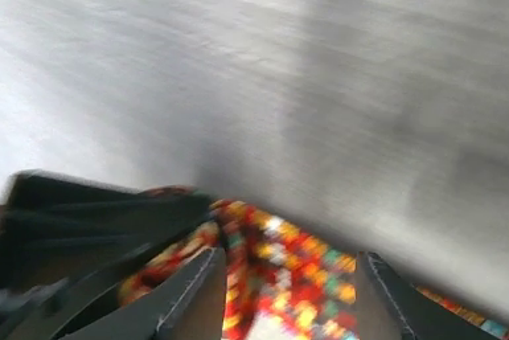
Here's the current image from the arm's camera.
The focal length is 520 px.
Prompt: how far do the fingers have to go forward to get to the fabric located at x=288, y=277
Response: about 29 mm

